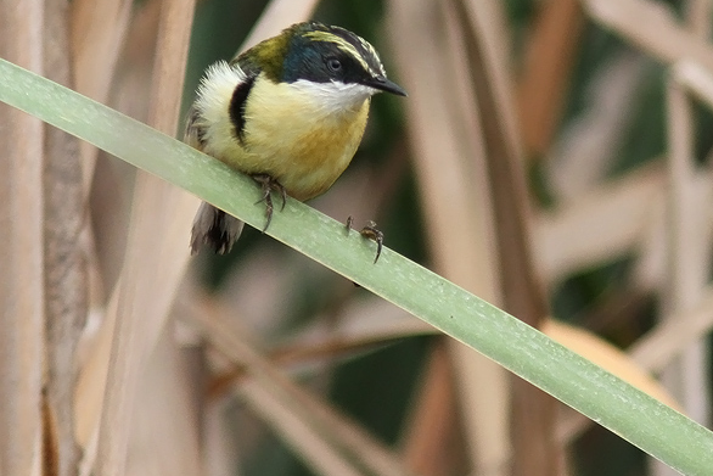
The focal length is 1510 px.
Camera-to-small bird @ column 286, row 118 range? (Unit: cm) 40.2 cm
